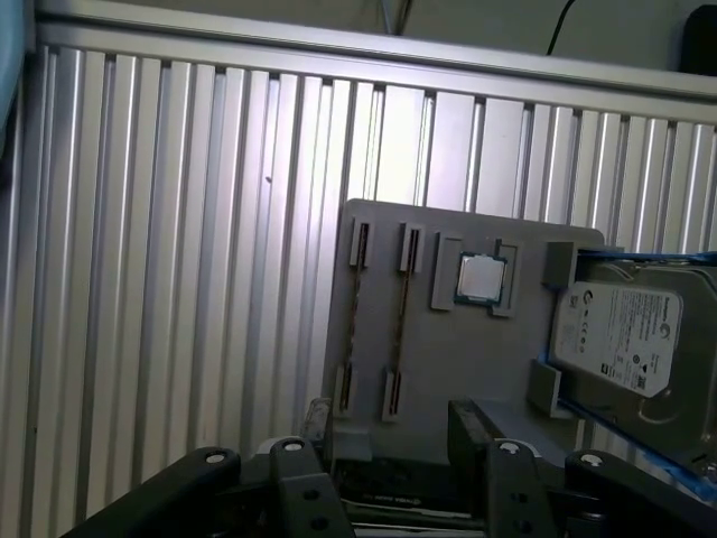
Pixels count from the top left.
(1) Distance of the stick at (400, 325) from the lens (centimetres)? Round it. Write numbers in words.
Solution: thirty-three centimetres
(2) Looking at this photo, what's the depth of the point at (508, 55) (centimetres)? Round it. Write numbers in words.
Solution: thirty-four centimetres
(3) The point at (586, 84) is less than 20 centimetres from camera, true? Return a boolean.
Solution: false
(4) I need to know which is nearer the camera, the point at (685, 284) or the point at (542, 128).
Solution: the point at (685, 284)
